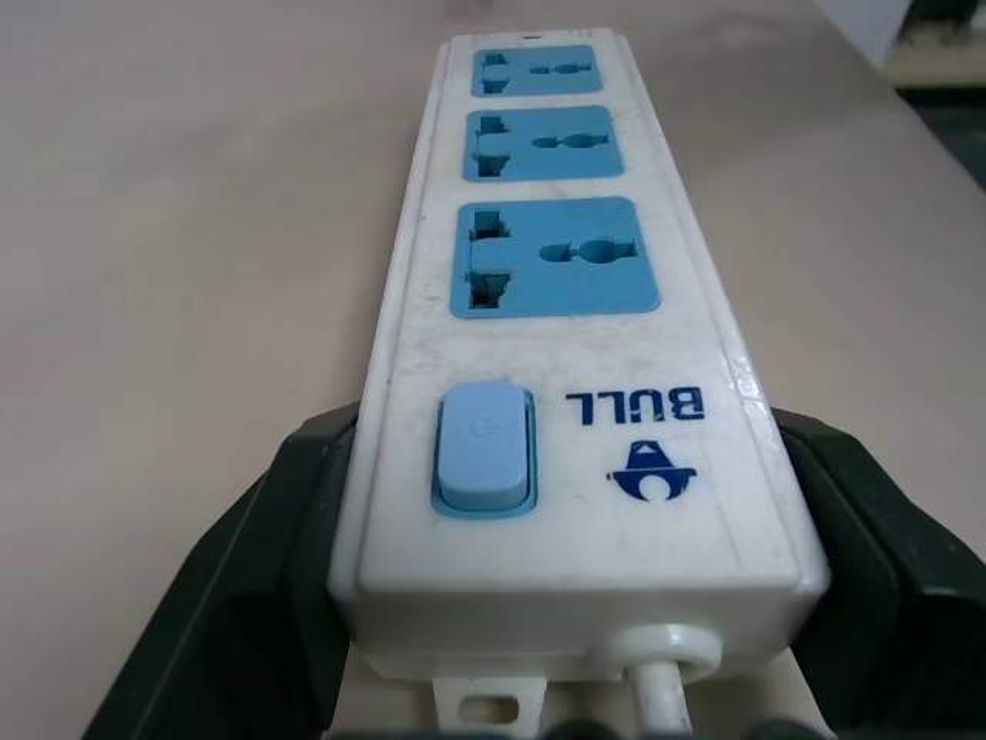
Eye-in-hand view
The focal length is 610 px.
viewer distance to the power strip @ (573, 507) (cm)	7.0
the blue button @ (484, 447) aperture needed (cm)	1.0
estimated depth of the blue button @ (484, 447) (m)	0.072
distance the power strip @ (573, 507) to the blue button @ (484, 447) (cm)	1.2
